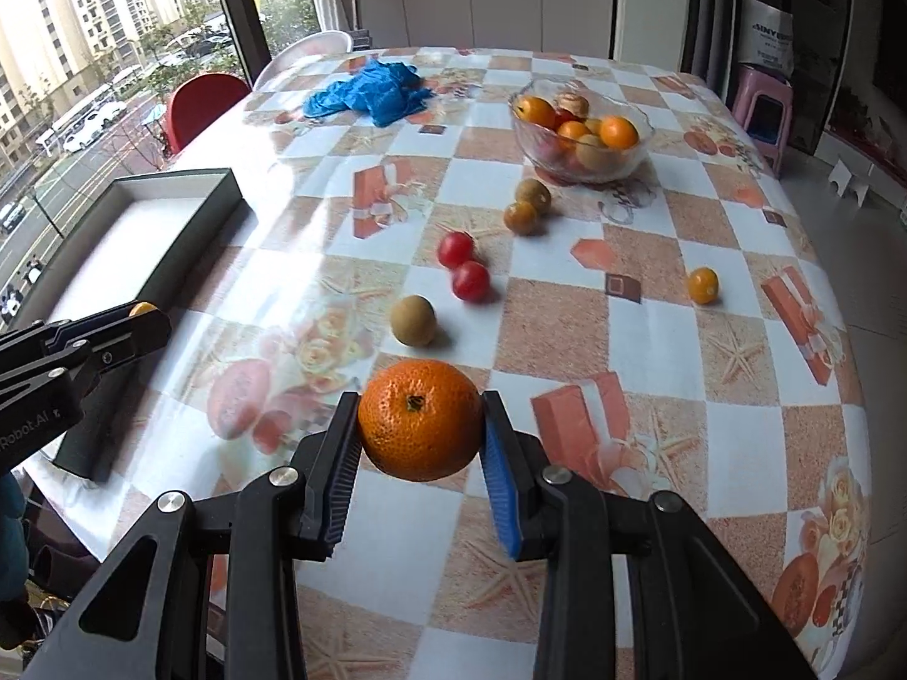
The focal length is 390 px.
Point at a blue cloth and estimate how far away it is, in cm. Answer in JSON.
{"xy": [387, 92], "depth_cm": 38.3}
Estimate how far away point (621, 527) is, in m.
0.062
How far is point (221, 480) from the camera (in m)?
0.175
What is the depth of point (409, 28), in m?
1.342
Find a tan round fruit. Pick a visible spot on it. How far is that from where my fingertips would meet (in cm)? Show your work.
Where the fingertips would meet: at (421, 412), depth ≈ 12.9 cm
Tan round fruit: at (412, 318), depth ≈ 19.8 cm
Forward = object depth - fingertip depth = 19.8 - 12.9 = 6.9 cm
Right of the fingertips ≈ -0.4 cm
Down from the fingertips ≈ -3.0 cm
Straight-line distance = sqrt(forward^2 + right^2 + down^2) = sqrt(6.9^2 + (-0.4)^2 + (-3.0)^2) = 7.5 cm
